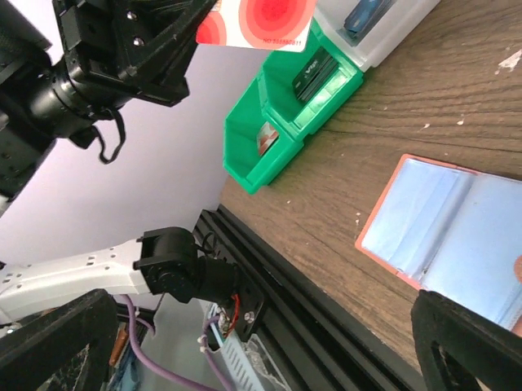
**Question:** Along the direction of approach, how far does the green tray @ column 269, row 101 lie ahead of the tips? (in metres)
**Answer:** 0.387 m along the approach axis.

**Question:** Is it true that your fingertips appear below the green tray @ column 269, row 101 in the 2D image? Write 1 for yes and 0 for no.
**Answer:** 1.

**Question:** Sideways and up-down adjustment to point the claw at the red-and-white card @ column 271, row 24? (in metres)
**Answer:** Go 0.004 m right and 0.085 m up.

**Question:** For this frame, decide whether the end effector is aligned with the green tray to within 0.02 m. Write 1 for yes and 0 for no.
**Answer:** 1

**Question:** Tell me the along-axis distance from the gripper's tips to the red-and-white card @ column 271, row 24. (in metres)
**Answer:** The red-and-white card @ column 271, row 24 is 0.152 m ahead.

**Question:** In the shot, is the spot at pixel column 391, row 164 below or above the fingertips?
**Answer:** In the shot, the spot at pixel column 391, row 164 is above the fingertips.

